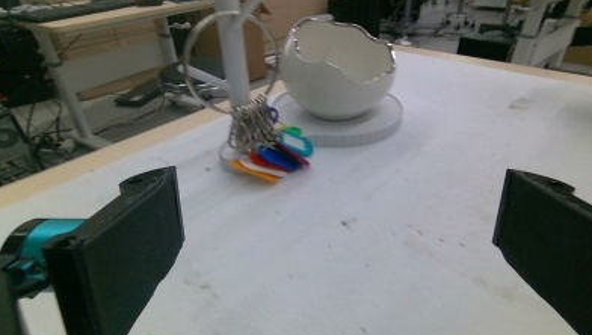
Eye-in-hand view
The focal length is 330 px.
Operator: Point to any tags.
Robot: (277,151)
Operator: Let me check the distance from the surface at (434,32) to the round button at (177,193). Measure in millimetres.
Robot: round button not visible
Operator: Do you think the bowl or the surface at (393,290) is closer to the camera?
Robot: the surface at (393,290)
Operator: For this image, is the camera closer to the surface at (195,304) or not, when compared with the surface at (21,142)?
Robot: yep
